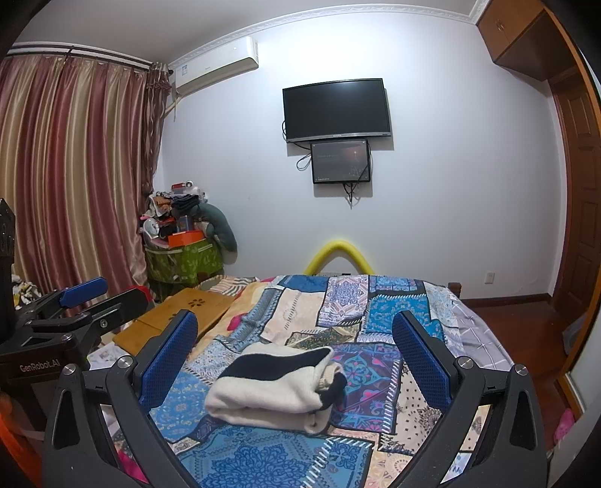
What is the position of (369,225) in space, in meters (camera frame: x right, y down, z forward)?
(0.486, -0.132, 1.569)

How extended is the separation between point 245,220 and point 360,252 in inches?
36.89

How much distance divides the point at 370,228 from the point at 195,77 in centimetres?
197.2

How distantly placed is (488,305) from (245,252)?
6.938 feet

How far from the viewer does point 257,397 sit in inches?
11.14

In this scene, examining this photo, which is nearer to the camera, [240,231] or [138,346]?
[138,346]

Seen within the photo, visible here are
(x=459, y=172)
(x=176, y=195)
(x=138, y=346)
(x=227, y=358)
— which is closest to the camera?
(x=227, y=358)

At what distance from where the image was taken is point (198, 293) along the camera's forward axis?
1019 mm

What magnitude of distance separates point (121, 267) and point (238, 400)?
1656 millimetres

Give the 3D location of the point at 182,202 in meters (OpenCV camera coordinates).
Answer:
(-0.916, -0.328, 1.612)

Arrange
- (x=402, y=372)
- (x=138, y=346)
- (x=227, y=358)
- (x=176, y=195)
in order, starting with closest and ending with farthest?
1. (x=402, y=372)
2. (x=227, y=358)
3. (x=138, y=346)
4. (x=176, y=195)

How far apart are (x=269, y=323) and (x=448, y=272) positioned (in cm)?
142.9

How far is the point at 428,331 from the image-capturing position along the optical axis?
1.901 feet

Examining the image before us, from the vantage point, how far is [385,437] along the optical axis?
243 millimetres

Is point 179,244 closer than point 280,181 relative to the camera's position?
Yes

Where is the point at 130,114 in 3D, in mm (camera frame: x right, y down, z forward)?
(-1524, -1189, 1425)

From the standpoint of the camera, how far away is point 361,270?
1.65m

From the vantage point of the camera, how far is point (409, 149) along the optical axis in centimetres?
135.8

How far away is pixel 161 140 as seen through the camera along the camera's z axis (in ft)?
6.18

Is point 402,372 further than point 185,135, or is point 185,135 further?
point 185,135

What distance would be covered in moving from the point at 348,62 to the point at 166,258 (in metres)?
2.02

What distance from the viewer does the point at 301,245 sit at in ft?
5.71

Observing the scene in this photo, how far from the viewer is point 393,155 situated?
140.2 cm
